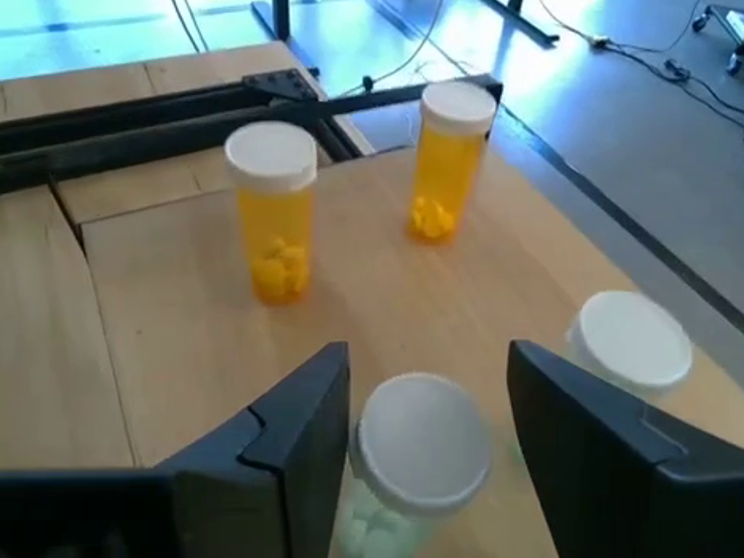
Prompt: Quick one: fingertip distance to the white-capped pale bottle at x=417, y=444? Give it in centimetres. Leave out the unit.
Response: 2.3

